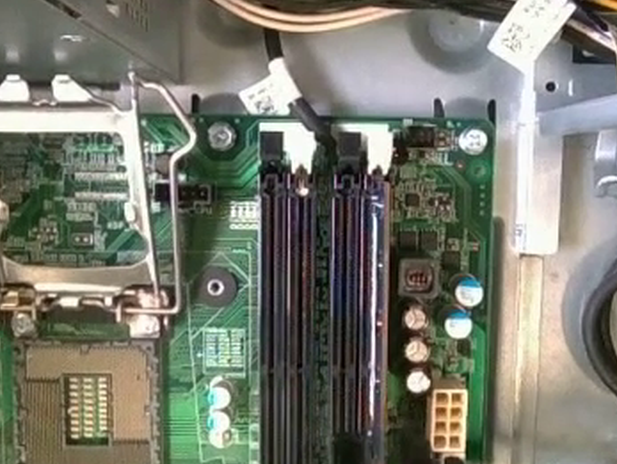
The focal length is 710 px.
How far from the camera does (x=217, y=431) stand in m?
0.21

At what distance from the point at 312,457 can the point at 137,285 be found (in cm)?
7.1

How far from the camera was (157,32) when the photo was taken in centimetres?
17.8

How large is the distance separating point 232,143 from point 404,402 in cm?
8.9

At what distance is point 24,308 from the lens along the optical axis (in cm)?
20.2

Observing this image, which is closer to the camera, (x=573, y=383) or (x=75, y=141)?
(x=75, y=141)

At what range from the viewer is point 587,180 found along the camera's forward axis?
8.58 inches

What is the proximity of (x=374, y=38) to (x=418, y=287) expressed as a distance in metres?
0.07

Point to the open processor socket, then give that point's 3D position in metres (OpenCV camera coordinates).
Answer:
(82, 408), at (-0.067, 0.052, 0.209)

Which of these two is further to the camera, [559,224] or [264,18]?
[559,224]

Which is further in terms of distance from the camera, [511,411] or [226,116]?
[511,411]

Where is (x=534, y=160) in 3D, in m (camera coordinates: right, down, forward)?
(0.067, -0.021, 0.207)

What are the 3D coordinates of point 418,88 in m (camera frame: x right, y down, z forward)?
(0.033, -0.043, 0.211)

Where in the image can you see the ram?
[379,340]

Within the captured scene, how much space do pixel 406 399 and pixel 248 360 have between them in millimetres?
48

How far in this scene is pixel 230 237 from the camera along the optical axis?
0.20 metres

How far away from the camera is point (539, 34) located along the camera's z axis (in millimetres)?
175

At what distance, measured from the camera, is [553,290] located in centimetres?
22.1

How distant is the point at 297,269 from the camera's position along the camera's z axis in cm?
20.0
